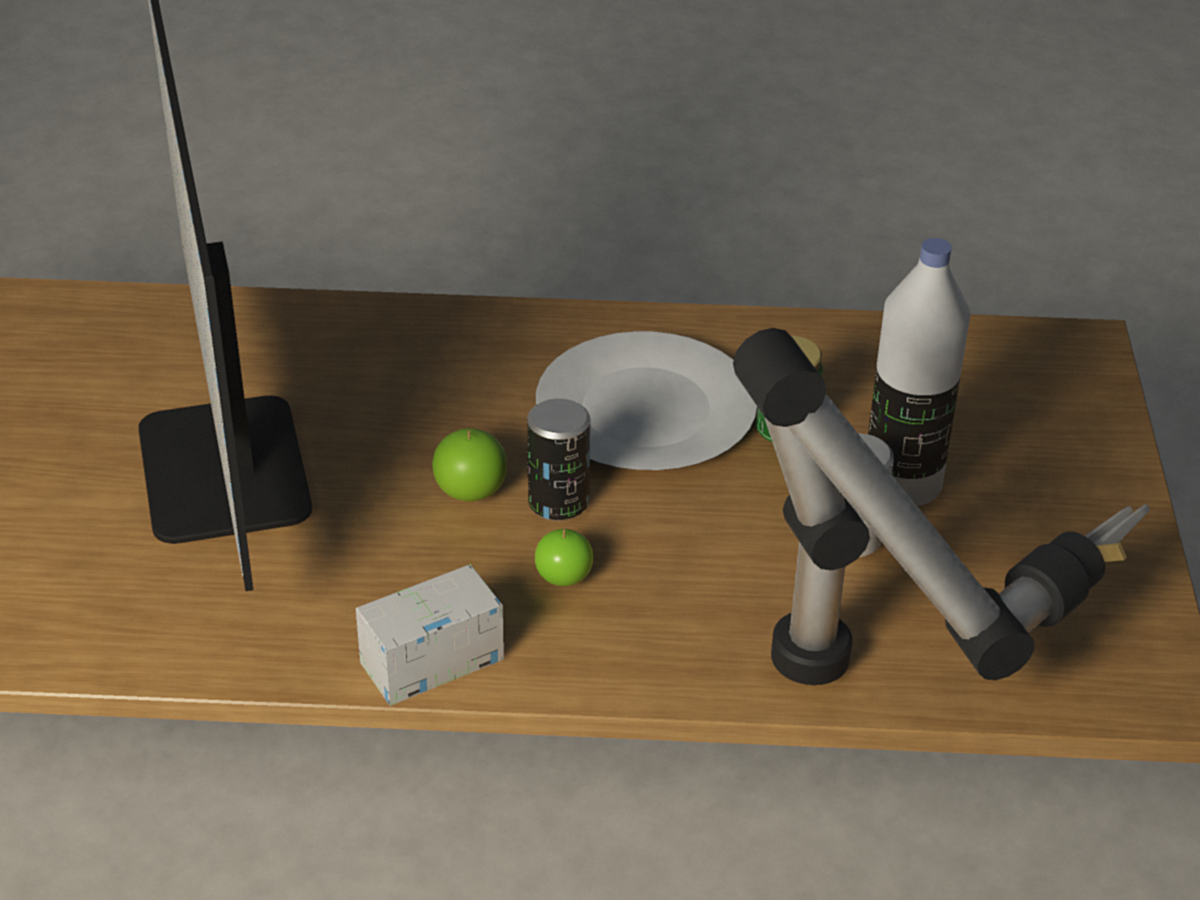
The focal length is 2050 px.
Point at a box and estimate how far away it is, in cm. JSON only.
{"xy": [430, 634], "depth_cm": 196.3}
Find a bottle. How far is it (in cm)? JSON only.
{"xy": [920, 371], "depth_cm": 210.9}
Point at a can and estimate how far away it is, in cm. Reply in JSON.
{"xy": [558, 459], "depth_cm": 214.0}
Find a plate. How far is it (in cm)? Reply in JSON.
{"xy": [652, 398], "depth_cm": 235.8}
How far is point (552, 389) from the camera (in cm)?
235.3
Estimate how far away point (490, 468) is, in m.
2.182
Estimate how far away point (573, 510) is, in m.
2.192
